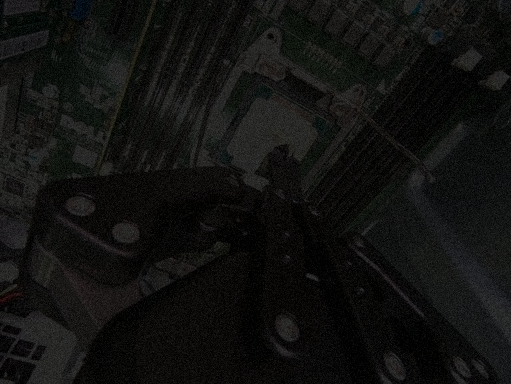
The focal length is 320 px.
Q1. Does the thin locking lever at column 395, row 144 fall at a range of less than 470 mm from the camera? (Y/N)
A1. Y

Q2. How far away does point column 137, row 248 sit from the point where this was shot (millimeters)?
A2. 67 mm

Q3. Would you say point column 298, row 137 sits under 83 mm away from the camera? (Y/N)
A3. N

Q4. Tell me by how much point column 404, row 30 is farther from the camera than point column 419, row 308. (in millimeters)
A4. 59 mm

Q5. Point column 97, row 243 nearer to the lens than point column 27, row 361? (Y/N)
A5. Y

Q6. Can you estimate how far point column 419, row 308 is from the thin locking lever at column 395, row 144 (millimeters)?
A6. 115 mm

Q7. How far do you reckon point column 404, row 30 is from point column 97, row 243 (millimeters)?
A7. 169 mm

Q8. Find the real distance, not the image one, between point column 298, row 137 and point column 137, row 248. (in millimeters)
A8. 132 mm

